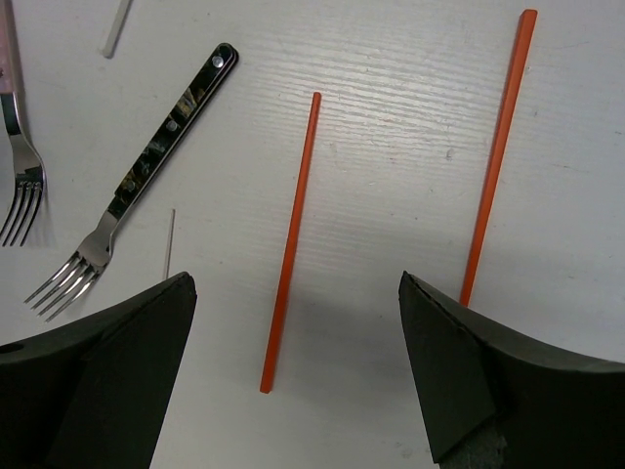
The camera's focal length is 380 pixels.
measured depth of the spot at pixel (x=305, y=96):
22.0 cm
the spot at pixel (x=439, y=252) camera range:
21.9 cm
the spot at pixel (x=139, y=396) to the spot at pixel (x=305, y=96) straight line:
17.7 cm
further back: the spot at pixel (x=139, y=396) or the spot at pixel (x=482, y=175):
the spot at pixel (x=482, y=175)
